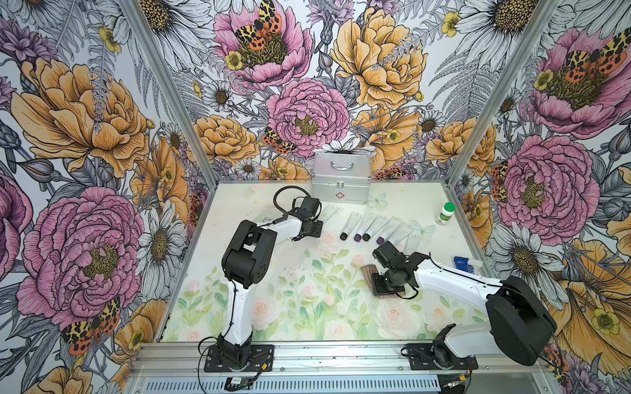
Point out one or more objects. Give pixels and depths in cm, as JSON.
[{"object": "white bottle green cap", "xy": [443, 217], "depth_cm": 103.4}]
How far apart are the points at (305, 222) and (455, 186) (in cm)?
87.3
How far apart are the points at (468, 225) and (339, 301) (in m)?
0.706
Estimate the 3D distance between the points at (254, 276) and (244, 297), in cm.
7.3
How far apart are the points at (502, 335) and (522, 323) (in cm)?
4.0
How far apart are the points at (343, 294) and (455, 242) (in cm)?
51.0
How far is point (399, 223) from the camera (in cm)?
107.9
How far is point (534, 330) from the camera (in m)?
0.441
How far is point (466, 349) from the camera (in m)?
0.591
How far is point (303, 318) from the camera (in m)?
0.832
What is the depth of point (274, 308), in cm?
84.9
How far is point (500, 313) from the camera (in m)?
0.429
